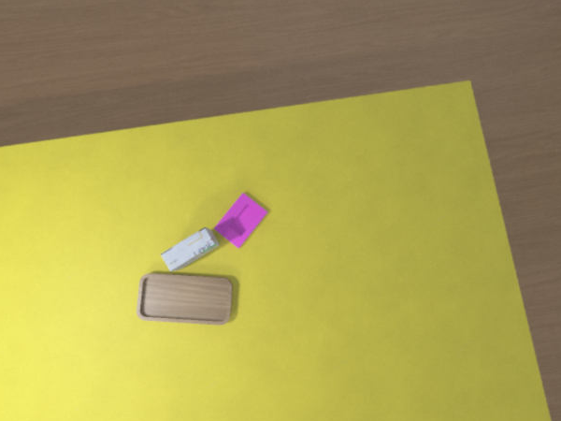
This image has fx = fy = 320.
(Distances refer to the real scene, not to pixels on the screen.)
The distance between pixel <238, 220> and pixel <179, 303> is 18 cm.
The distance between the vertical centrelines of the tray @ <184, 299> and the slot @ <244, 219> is 18 cm.
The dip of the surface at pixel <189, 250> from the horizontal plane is 0 degrees.
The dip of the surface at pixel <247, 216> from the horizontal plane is 0 degrees.
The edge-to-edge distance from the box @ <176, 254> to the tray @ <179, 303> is 1 cm.
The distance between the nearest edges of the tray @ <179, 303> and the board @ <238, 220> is 6 cm.
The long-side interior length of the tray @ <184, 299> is 15 cm.
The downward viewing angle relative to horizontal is 82 degrees.
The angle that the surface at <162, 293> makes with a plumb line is 90 degrees.
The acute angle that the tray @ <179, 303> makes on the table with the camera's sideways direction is 3 degrees.
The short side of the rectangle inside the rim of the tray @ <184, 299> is 7 cm.
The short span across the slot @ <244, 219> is 3 cm.
